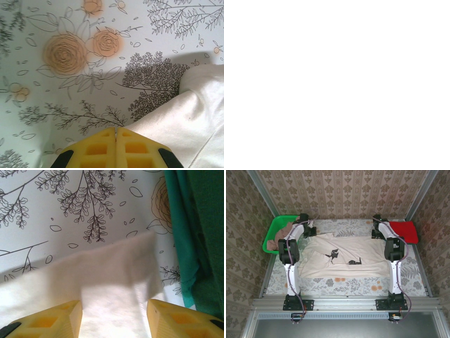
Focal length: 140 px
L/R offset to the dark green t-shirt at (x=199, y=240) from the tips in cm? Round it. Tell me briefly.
Estimate: 5 centimeters to the right.

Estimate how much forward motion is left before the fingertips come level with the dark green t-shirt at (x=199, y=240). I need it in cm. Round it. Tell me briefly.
About 1 centimeter, forward only.

